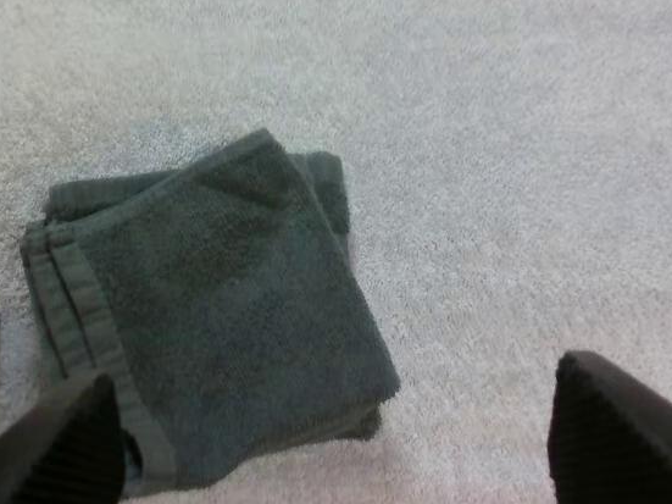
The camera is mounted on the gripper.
Q1. I'm about to grab the towel. How wide is it?
A1. roughly 14.4 cm

Q2. What depth would a depth sensor at the camera report for the towel?
A2. roughly 35.6 cm

